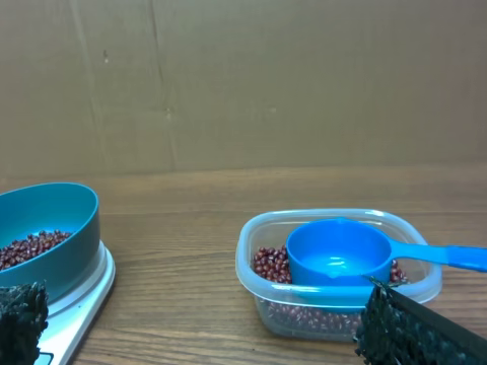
Input: Check: the blue bowl at x=54, y=206 lies to the left of the end effector?
Output: yes
Input: would 36 cm of forward travel leave the gripper short of the blue bowl at x=54, y=206
Output: no
Input: how do i move the hand so it points straight at the white scale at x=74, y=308, left/right and up/down
Output: 13.0 cm left / 17.1 cm down
Input: Estimate how much forward motion is left before the fingertips draw level with the white scale.
Output: 16.2 cm
Input: Am I, at my fingertips, closer than 10 cm to the small blue scoop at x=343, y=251?
Output: no
